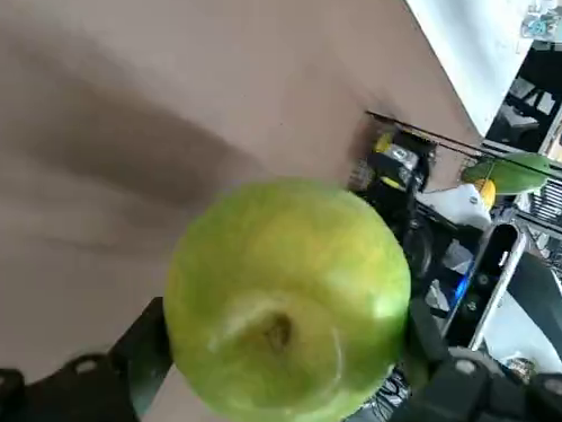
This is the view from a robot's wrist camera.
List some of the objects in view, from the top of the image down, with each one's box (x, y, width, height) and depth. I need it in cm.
- green mango: [462, 152, 89, 43], 72.8 cm
- yellow lemon: [474, 179, 23, 31], 75.0 cm

